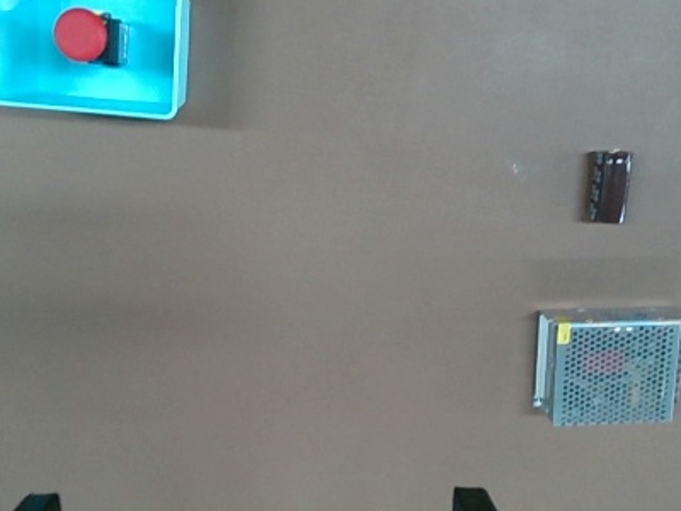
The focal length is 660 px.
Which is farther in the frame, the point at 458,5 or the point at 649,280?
the point at 649,280

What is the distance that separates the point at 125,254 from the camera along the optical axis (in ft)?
1.929

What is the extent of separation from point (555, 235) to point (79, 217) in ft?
1.402

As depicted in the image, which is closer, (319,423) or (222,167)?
(222,167)

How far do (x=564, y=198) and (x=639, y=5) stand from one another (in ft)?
0.552

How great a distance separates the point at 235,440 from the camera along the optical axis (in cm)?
63.5

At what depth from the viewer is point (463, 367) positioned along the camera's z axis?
0.628 meters

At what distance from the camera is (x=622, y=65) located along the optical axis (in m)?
0.569

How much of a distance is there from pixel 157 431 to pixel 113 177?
247mm

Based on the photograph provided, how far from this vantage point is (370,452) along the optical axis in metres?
0.644

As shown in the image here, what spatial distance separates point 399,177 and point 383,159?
2.1cm

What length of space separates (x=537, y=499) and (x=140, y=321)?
42.6cm

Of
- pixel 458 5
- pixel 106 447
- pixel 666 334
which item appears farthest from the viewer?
pixel 106 447

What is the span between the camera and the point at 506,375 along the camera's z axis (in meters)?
0.631

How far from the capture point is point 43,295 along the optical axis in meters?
0.593

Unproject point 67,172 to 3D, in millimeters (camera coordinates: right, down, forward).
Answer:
(-242, -73, 569)

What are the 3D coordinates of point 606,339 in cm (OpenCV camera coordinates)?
(23.2, 7.4, 59.0)

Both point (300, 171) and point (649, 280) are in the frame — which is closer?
point (300, 171)

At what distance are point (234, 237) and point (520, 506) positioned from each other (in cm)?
38.9

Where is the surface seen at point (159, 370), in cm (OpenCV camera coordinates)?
(-17.2, 10.9, 61.5)

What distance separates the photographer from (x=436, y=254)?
60.1 cm

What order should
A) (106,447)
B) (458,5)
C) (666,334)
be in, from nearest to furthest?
(458,5), (666,334), (106,447)

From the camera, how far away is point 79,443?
2.065ft
